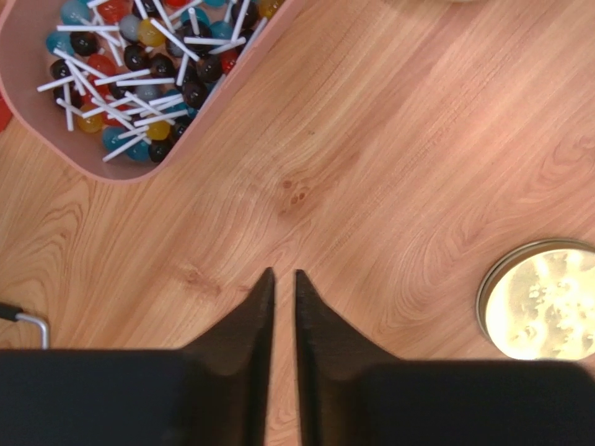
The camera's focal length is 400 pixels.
| camera-to-pixel (473,313) distance | 26.4 cm. |
| true distance the pink lollipop tray near (25,112) to pixel (473,313) | 28.8 cm. |
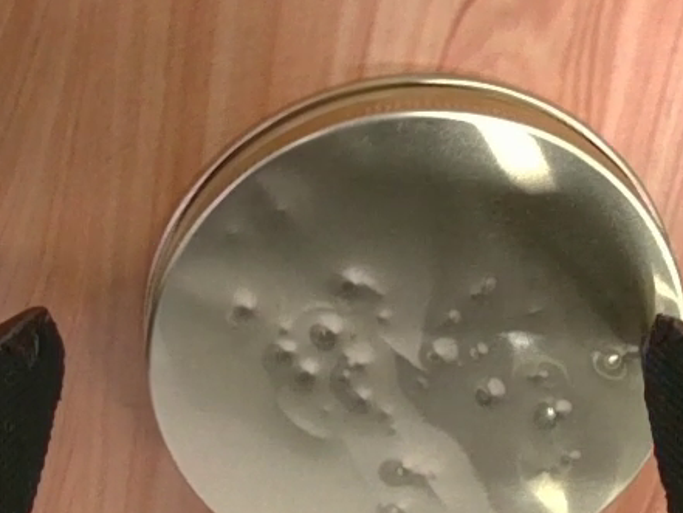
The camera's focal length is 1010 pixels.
| camera-to-round metal lid near (415,343) distance | 15.0 cm. |
| true distance the round metal lid near (415,343) to pixel (116,47) | 6.1 cm. |
